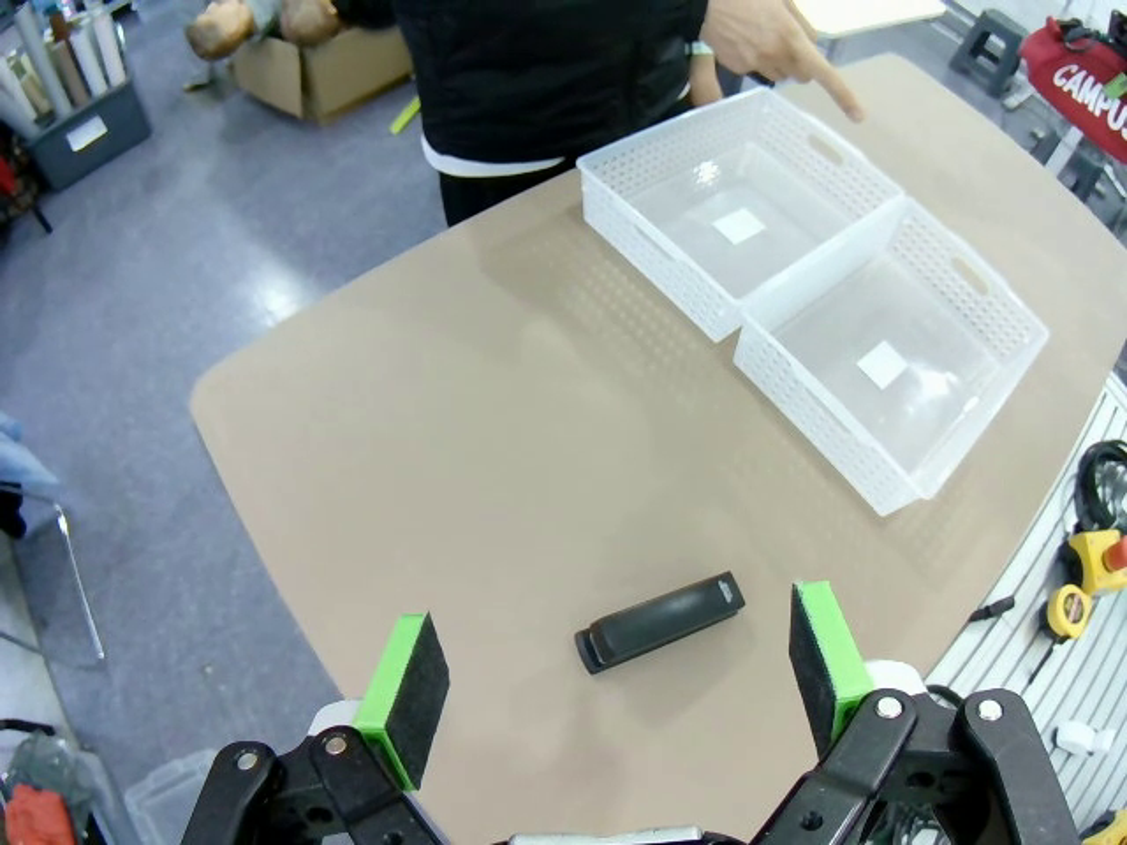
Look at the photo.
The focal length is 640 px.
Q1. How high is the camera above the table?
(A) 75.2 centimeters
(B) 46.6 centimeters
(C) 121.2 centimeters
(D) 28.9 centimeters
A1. B

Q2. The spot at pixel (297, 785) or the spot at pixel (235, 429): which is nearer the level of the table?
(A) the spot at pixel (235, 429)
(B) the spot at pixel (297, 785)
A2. A

